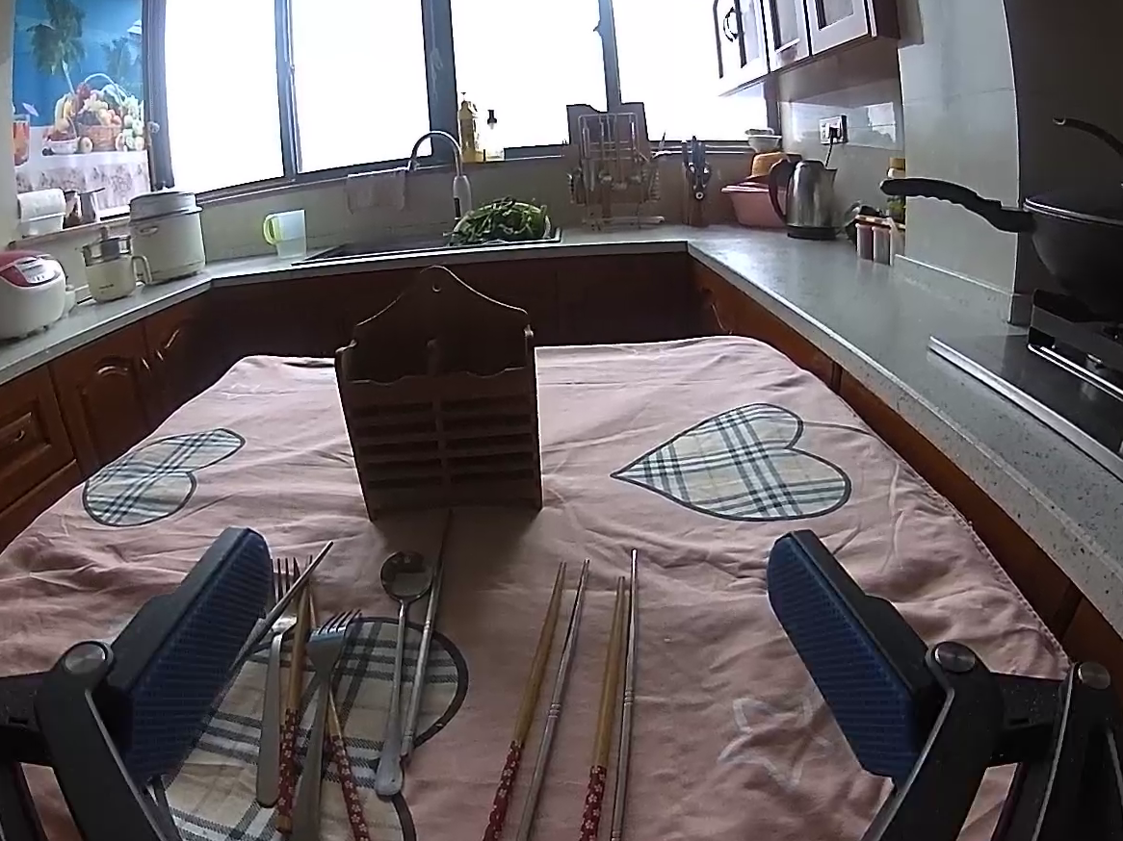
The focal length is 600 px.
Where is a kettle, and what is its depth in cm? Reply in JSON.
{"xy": [801, 184], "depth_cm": 148.7}
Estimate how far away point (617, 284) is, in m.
1.588
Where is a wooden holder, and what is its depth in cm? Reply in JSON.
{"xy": [437, 379], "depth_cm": 43.0}
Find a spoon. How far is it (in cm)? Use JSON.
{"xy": [405, 571], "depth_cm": 36.4}
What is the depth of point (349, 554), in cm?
41.0
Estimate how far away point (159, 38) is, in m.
2.095
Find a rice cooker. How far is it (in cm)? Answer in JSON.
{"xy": [165, 218], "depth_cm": 167.4}
